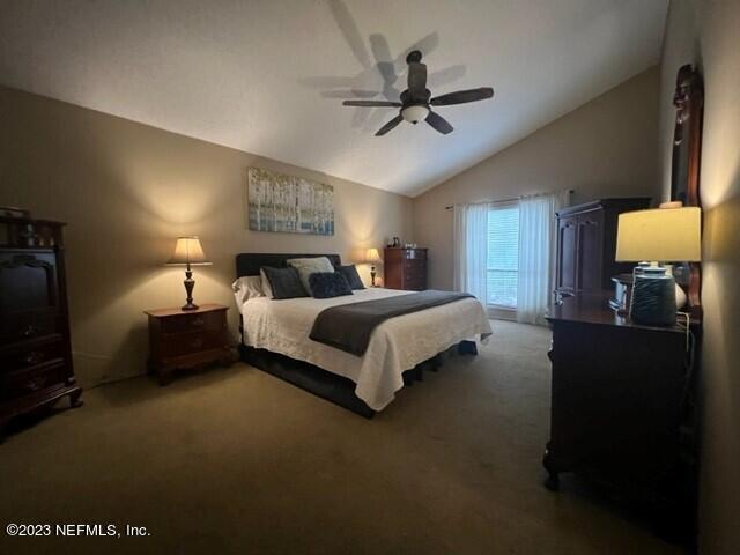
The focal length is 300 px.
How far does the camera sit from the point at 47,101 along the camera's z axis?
2.39 meters

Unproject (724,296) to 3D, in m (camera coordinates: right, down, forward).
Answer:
(1.16, 0.06, 0.98)

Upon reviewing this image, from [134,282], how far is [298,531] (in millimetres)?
2728

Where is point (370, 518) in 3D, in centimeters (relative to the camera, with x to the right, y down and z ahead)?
(0, 106, 132)

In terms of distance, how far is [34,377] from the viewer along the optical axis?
6.75 ft

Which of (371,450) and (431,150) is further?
(431,150)

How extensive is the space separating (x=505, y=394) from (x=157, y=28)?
3.71m

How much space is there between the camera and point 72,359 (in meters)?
2.39

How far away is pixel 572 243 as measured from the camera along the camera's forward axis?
3617 millimetres

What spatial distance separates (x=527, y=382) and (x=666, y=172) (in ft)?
7.57

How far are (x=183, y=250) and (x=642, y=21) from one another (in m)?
4.93

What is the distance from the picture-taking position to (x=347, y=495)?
145cm

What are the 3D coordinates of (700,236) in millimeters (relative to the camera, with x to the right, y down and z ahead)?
(1224, -152, 1119)

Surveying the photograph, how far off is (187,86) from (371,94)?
1.69 m

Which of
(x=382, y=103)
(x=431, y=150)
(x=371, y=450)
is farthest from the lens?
(x=431, y=150)

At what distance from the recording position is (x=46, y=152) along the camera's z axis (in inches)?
94.7

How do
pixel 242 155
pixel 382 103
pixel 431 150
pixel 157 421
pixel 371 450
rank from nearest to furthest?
pixel 371 450, pixel 157 421, pixel 382 103, pixel 242 155, pixel 431 150

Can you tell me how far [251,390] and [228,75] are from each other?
2690 mm

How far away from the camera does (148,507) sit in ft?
4.55

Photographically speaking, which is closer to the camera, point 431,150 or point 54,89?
point 54,89

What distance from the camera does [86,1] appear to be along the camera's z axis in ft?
6.00

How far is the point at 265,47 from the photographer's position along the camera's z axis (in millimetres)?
2371
